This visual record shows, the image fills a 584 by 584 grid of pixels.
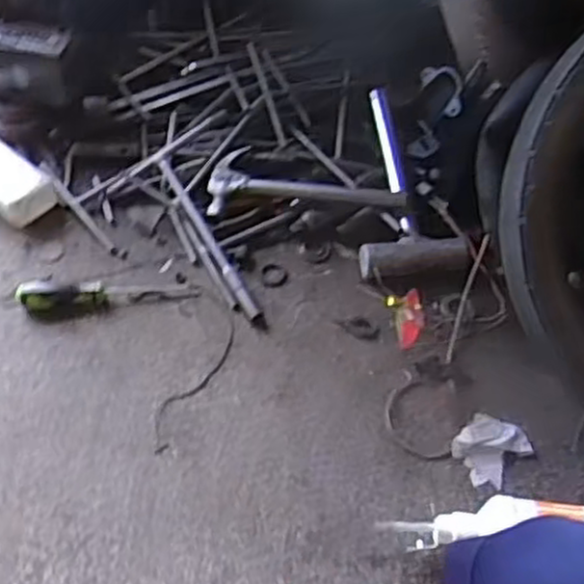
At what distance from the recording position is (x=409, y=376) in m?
0.991

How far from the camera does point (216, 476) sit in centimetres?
90.3

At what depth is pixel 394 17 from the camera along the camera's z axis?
129.4cm

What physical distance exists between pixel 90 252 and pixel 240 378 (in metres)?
0.298

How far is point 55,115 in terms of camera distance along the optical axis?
4.140ft

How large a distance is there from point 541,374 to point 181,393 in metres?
0.442

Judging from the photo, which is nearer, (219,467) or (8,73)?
(219,467)

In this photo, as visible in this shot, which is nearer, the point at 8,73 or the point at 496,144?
the point at 496,144

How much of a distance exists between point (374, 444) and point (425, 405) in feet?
0.276

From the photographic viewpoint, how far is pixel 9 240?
3.632 ft

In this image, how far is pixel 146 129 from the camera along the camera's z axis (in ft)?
4.103

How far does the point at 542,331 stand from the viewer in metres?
0.876

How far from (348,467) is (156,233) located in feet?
1.464

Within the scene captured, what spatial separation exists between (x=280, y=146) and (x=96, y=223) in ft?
1.004

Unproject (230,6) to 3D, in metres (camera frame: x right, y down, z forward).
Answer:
(-0.109, -0.506, 1.325)

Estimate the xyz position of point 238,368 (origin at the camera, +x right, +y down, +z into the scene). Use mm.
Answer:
(-68, 98, 997)

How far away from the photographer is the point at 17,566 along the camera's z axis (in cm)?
83.2

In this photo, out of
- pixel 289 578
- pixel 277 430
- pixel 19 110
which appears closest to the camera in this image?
pixel 289 578

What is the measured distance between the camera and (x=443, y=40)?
1.272 m

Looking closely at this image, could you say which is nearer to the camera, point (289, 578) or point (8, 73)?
point (289, 578)

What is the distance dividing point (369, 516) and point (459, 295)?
1.100ft

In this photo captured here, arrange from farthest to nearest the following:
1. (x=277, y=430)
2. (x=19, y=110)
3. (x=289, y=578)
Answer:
(x=19, y=110), (x=277, y=430), (x=289, y=578)

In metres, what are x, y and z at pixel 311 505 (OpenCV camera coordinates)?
(0.023, 0.241, 0.889)
